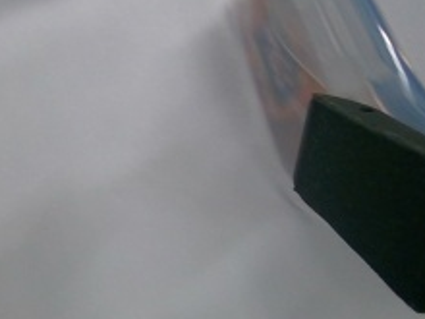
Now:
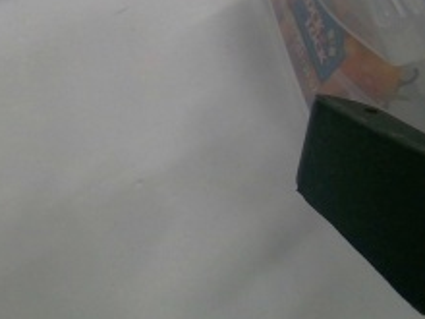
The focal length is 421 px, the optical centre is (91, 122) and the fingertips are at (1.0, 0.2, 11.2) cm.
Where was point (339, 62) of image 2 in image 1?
[293, 90]
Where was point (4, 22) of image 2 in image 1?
out of view
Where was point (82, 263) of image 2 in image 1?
[76, 270]
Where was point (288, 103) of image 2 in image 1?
[253, 125]
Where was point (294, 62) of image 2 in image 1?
[258, 87]
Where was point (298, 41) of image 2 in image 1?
[261, 69]
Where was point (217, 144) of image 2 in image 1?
[192, 160]
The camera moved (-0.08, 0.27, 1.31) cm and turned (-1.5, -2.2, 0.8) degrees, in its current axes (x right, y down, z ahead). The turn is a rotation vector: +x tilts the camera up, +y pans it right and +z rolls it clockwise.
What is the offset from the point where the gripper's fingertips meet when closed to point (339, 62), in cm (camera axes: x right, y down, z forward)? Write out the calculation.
In image 1: (293, 90)
Lens distortion: small
With the camera's turn undone = (293, 90) rotated by (1.5, 2.2, -0.8) degrees = (313, 75)
Parallax in x = 313 - 339 = -26 px
Pixels from centre = 313 - 91 = 222 px
Depth = (focal length * move right - pixels from centre * move ahead) / parallax = (421 * (-0.08) - 222 * 1.31) / (-26) = (-33.68 - 290.82) / (-26) = -324.5 / (-26) = 12.5 cm
Right of the camera = (x - centre x) * depth / focal length = (339 - 91) * 12.5 / 421 = 7.4 cm
Down from the camera = (y - centre y) * depth / focal length = (62 - 122) * 12.5 / 421 = -1.8 cm
Offset = (right, down, depth) - fingertips = (7.4, -1.8, 12.5) - (1.0, 0.2, 11.2) = (6.4, -2.0, 1.3) cm
Between the fingers? no
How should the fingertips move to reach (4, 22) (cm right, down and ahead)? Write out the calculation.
In image 1: out of view, so can't triangulate
Estimated depth: about 16.4 cm
Right of the camera = (x - centre x) * depth / focal length = (4 - 91) * 16.4 / 421 = -3.4 cm
Down from the camera = (y - centre y) * depth / focal length = (22 - 122) * 16.4 / 421 = -3.9 cm
Offset = (right, down, depth) - fingertips = (-3.4, -3.9, 16.4) - (1.0, 0.2, 11.2) = (-4.4, -4.1, 5.2) cm
Between the fingers? no
